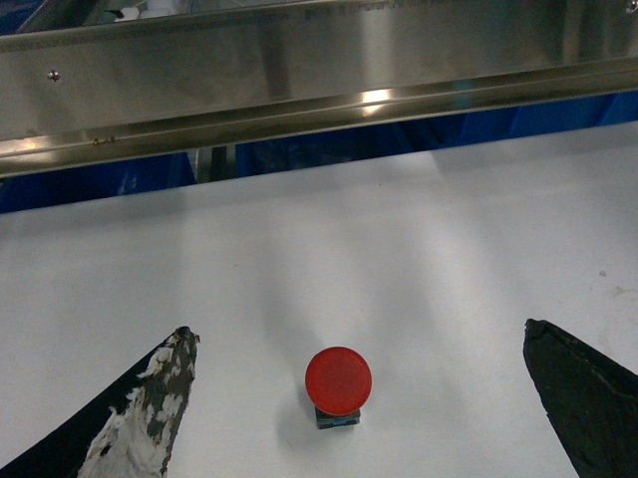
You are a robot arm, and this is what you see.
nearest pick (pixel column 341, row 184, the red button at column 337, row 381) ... The red button at column 337, row 381.
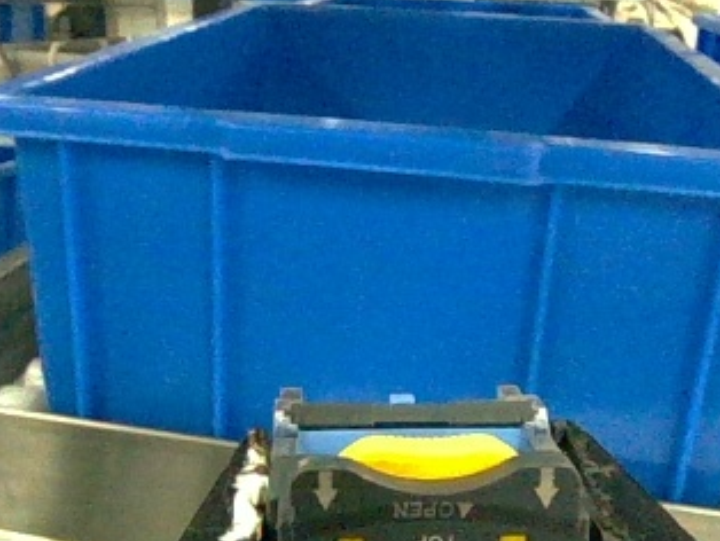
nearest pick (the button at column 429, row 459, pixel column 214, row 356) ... The button at column 429, row 459.
